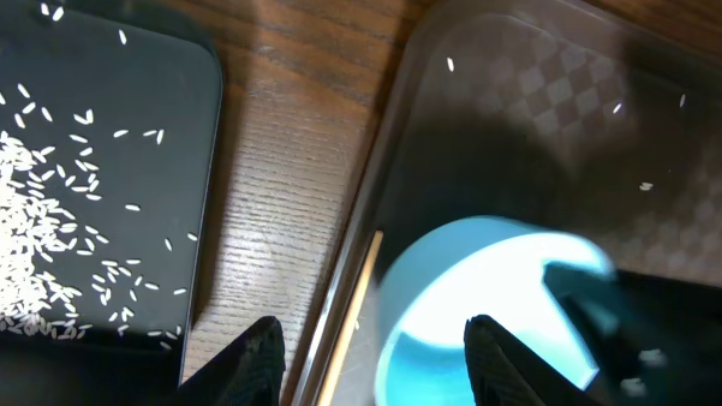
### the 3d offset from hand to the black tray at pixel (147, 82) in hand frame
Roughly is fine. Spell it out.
Left by ten centimetres; up by four centimetres; forward by eleven centimetres

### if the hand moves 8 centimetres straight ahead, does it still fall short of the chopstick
Yes

